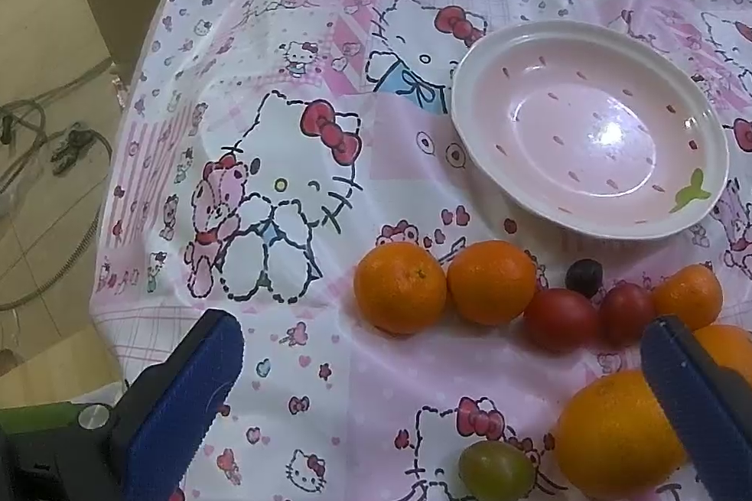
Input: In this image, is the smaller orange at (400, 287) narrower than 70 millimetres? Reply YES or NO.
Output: YES
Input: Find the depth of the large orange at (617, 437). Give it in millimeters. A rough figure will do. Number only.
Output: 162
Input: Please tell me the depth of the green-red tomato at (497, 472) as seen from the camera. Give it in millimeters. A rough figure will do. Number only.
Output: 166
